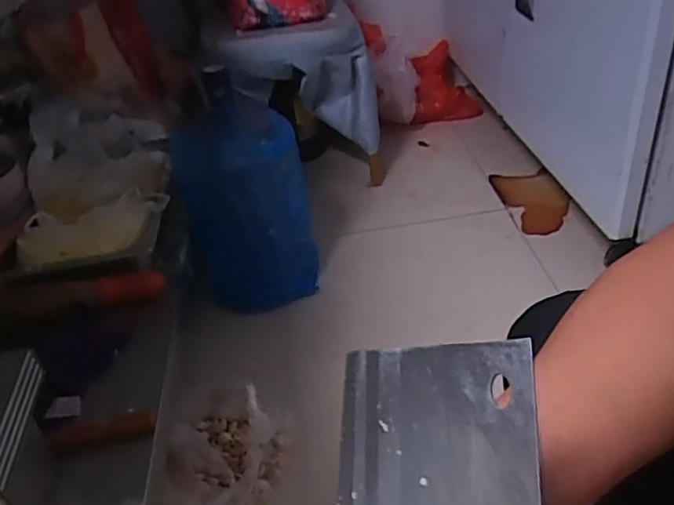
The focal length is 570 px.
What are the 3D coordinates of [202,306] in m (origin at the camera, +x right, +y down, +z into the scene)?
(-0.267, 0.108, 1.128)

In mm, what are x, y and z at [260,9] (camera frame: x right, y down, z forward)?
(-201, -635, 1488)

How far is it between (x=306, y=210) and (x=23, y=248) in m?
0.53

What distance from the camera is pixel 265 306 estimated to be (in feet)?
4.01

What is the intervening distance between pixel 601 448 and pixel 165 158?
1.14m

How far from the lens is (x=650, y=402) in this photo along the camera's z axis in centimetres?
30.4

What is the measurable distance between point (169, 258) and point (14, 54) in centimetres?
76.6

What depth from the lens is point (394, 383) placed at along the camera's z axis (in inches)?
9.48

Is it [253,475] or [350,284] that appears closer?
[253,475]

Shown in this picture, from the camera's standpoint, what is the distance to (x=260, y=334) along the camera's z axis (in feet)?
3.61

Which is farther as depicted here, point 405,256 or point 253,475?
point 405,256

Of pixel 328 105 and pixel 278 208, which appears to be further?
pixel 328 105

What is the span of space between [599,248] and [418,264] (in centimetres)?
41.1

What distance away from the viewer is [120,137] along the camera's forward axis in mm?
1279

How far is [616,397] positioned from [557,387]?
2.9 cm

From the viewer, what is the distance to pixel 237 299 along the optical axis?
1.19m

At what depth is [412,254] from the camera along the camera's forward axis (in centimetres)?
136.1

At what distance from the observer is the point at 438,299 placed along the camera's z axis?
129.0cm

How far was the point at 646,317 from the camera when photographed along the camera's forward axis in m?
0.32

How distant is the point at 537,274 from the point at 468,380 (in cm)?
115.8

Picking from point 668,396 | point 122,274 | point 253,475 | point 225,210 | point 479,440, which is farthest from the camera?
point 225,210

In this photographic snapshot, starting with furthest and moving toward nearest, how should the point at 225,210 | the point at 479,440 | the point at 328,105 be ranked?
1. the point at 328,105
2. the point at 225,210
3. the point at 479,440

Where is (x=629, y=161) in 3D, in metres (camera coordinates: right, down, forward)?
(0.499, -0.154, 0.972)
